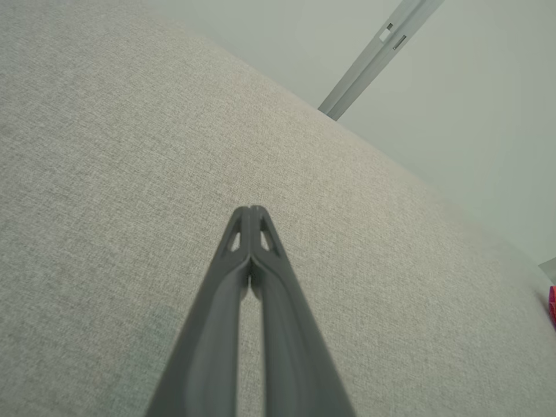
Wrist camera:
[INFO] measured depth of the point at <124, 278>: 14.0 cm.
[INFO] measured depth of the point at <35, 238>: 12.5 cm.
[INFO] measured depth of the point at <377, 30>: 63.6 cm.
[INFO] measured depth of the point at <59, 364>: 11.1 cm.
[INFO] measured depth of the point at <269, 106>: 33.2 cm.
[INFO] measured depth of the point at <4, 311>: 10.7 cm.
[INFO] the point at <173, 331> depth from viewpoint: 14.1 cm.
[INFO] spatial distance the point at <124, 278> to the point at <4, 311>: 5.2 cm.
